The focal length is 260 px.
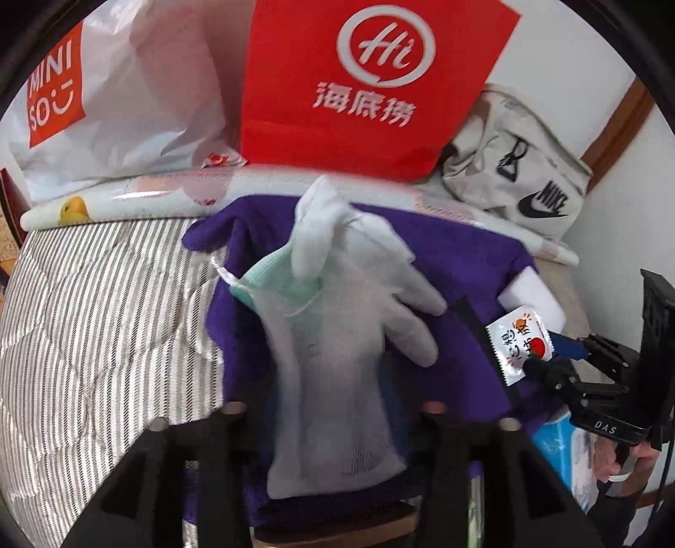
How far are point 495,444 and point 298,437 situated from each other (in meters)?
0.088

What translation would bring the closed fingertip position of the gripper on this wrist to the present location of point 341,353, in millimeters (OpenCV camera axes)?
(5, -2, 7)

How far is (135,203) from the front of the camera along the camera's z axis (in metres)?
0.158

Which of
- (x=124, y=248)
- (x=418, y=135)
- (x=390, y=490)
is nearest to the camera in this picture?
(x=390, y=490)

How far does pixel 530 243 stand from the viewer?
0.292 meters

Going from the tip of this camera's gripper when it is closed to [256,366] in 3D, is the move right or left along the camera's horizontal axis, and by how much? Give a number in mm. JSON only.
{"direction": "left", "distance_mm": 40}

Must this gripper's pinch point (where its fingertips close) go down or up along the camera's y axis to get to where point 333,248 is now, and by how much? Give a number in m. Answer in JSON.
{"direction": "up", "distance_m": 0.062}

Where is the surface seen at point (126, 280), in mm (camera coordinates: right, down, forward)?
(-161, -10, 155)

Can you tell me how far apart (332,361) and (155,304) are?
134 mm

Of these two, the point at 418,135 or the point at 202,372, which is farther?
the point at 418,135

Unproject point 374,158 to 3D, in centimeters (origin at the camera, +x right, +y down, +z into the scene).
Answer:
(4.5, -14.6, 25.2)

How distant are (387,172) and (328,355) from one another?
0.229 meters

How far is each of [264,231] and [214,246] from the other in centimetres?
4.3

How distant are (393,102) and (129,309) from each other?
11.25 inches

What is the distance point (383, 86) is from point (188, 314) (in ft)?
0.821

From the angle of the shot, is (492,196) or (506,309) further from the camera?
(492,196)

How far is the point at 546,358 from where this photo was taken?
0.180m

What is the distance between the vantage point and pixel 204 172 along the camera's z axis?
0.579 ft

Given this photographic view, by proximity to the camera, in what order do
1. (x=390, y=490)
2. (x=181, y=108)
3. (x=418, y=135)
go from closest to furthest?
(x=390, y=490) → (x=181, y=108) → (x=418, y=135)

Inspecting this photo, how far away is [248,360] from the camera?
12.6 cm

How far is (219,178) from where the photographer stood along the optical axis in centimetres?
17.6

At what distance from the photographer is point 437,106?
0.194 meters

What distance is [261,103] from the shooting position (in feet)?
0.604

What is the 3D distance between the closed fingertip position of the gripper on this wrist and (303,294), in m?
0.040

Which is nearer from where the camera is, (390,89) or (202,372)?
(202,372)

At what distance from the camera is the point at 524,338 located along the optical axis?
0.631 ft

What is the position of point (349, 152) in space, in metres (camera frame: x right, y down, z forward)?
(0.018, -0.147, 0.243)
